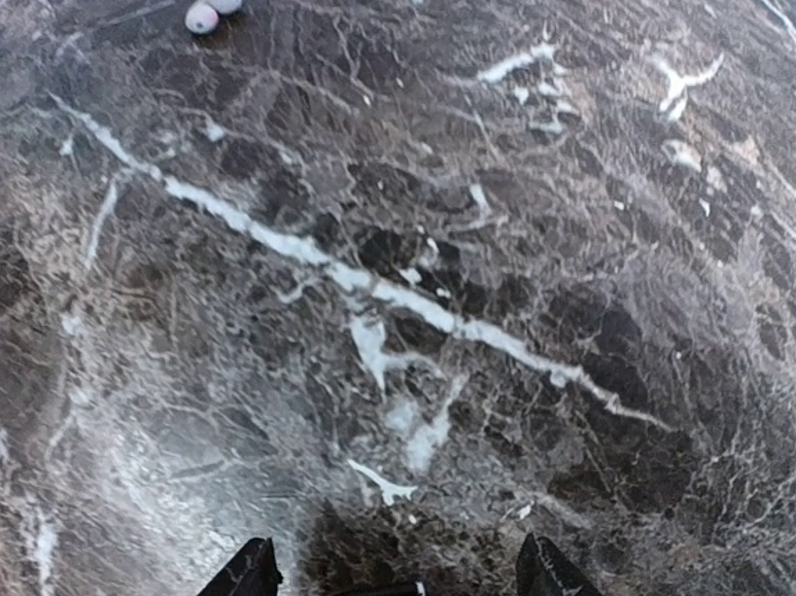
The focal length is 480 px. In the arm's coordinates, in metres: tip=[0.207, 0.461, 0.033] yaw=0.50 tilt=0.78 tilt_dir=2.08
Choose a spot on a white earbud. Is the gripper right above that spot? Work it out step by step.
White earbud: at (201, 20)
Going straight down, the gripper lands at: (398, 552)
Offset right in the picture ~ -0.082 m
Offset up in the picture ~ 0.193 m
Picture right, in the arm's axes = (cos(yaw), sin(yaw)) = (cos(0.50), sin(0.50)) = (0.878, 0.479)
Picture up, in the arm's axes = (-sin(yaw), cos(yaw)) = (-0.479, 0.878)
Move = offset right * picture right + offset up * picture up = -0.082 * (0.878, 0.479) + 0.193 * (-0.479, 0.878) = (-0.164, 0.130) m
New position = tip + move = (0.207, 0.461) + (-0.164, 0.130) = (0.043, 0.591) m
Distance to move = sqrt((-0.164)**2 + 0.130**2) = 0.209 m
Lined up (within 0.02 m)? 0.209 >= 0.02, so no
